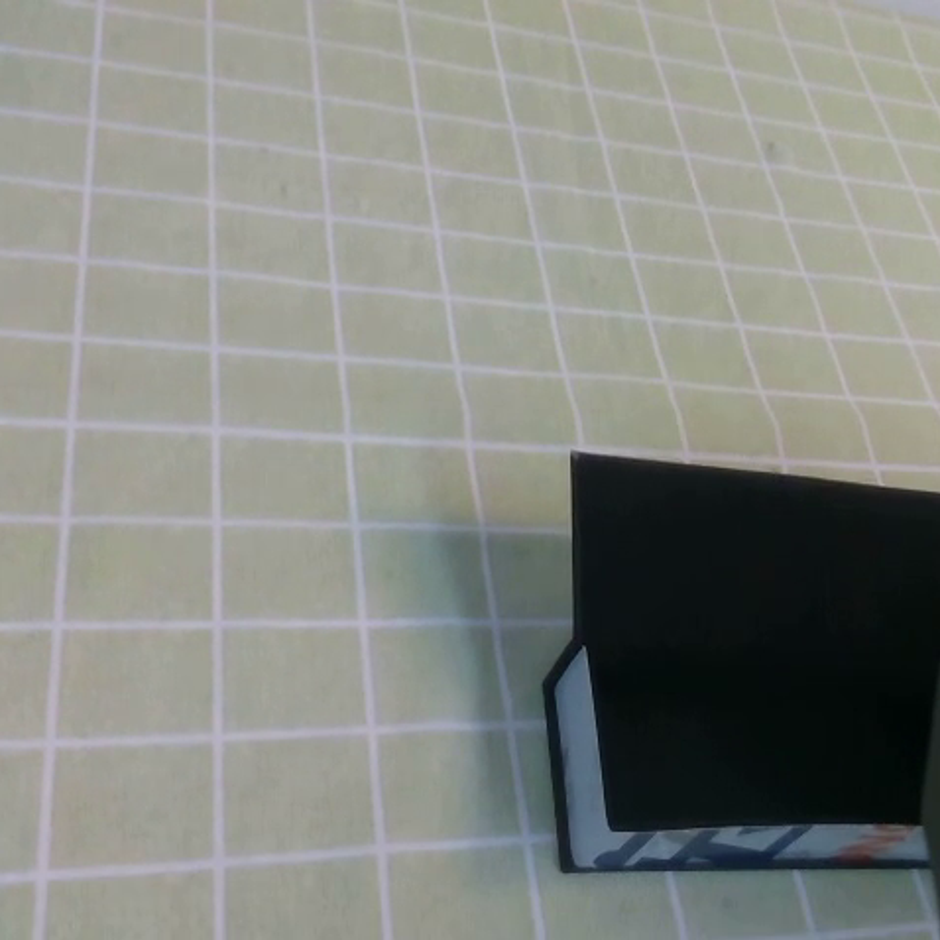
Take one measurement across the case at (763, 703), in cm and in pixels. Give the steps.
True size ≈ 13.7 cm
Endpoints: (746, 867), (789, 476)
Size in pixels = sqrt((789 - 746)^2 + (867 - 476)^2) = 393 px
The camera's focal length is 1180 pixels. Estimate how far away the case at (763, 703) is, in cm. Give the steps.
Depth = focal length * true size / size in pixels = 1180 * 13.7 / 393 = 41.1 cm
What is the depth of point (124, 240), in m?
0.48
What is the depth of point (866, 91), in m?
0.71
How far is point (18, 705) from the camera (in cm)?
36.8
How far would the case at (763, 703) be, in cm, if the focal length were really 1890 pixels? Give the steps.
Depth = focal length * true size / size in pixels = 1890 * 13.7 / 393 = 65.9 cm
